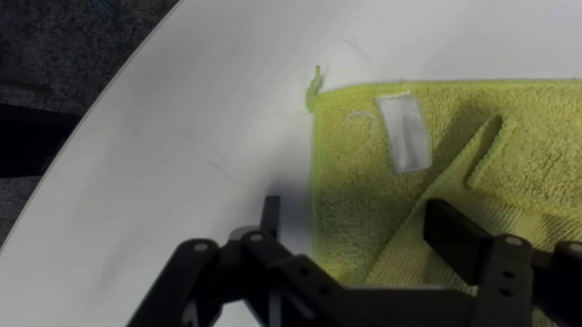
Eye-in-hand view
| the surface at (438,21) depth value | 161 millimeters |
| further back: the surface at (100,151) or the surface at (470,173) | The surface at (100,151) |
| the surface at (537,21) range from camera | 155 millimeters |
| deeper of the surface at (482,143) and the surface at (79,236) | The surface at (79,236) |
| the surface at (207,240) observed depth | 115 millimeters |
